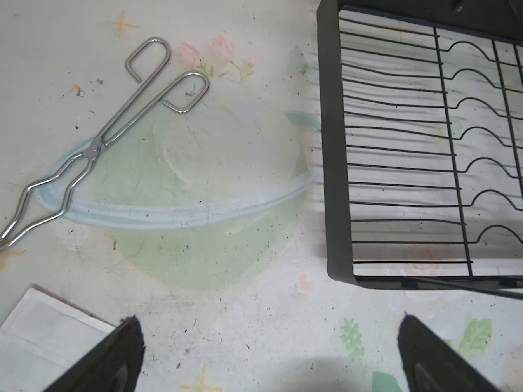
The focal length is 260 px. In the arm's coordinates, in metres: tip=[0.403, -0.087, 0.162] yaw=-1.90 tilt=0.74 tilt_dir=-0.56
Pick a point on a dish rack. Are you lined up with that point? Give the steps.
Dish rack: pixel (487, 101)
Spot straight below the gripper: (237, 289)
Error right in the picture ≈ 0.295 m
Error up in the picture ≈ 0.193 m
Picture right, in the arm's axes = (cos(yaw), sin(yaw)) = (cos(-1.90), sin(-1.90)) = (-0.323, -0.946)
Picture up, in the arm's axes = (-sin(yaw), cos(yaw)) = (0.946, -0.323)
Move = error right · picture right + error up · picture up = 0.295 · (-0.323, -0.946) + 0.193 · (0.946, -0.323) = (0.087, -0.341) m
Goal = tip + move = (0.403, -0.087) + (0.087, -0.341) = (0.490, -0.428) m
Length of the move = √(0.087² + (-0.341)²) = 0.352 m
Lined up (within 0.02 m)? 0.352 ≥ 0.02, so no
